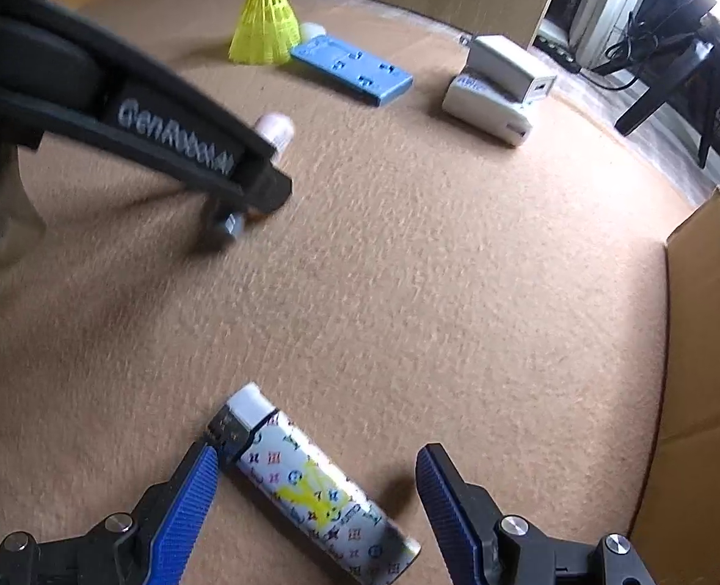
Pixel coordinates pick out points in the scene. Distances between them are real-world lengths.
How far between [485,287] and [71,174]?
0.234 metres

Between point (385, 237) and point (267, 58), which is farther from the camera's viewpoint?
point (267, 58)

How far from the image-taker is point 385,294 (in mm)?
150

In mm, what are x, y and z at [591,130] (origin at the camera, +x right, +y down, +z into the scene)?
(192, -139, 248)

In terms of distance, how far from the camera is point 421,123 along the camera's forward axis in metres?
0.208

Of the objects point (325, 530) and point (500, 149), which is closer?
point (325, 530)

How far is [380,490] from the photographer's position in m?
0.115

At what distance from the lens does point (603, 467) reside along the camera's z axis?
126 millimetres

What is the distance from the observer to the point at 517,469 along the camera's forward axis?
0.123 m

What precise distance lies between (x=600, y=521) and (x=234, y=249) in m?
0.197

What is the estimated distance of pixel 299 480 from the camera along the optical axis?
0.103 meters

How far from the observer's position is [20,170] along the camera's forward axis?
172 mm

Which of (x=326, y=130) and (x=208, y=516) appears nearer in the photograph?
(x=208, y=516)

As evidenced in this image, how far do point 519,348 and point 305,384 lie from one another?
0.291 feet

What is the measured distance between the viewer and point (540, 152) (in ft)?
0.702

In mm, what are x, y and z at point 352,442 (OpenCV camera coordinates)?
(-2, 51, 122)

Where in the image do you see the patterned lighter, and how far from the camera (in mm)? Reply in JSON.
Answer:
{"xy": [313, 488], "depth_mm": 102}

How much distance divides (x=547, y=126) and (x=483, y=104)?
0.245 feet
